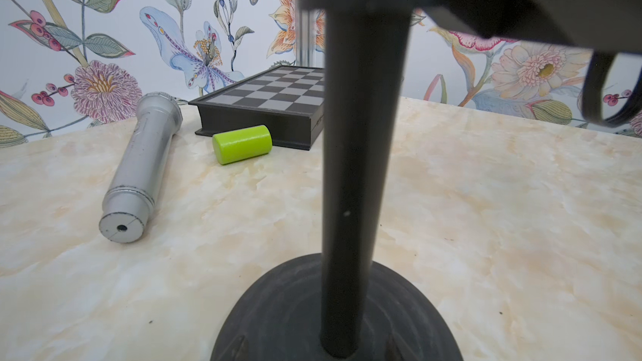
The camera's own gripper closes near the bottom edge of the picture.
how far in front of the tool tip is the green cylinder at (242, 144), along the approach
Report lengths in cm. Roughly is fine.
20
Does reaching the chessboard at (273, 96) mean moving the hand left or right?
left
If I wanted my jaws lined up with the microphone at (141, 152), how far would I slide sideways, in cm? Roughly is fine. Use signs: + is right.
-15
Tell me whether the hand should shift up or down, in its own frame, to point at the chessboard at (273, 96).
up
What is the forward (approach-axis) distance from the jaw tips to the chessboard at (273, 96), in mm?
318
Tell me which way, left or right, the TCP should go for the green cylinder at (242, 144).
left
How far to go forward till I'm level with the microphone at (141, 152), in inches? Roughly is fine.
6
